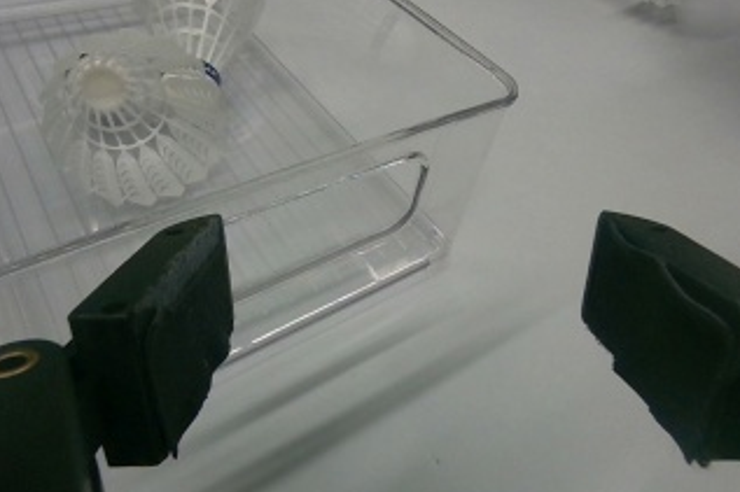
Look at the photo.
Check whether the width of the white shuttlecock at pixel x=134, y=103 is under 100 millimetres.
Yes
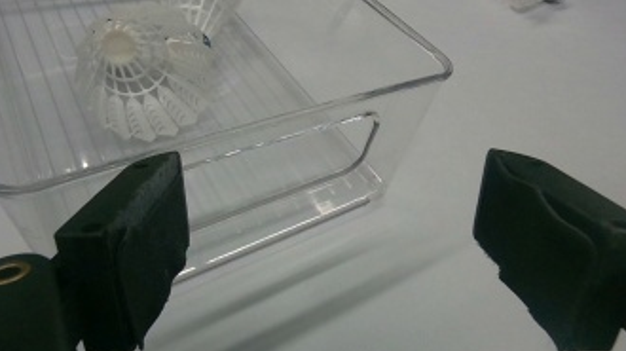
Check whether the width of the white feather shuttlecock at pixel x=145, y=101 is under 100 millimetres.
Yes
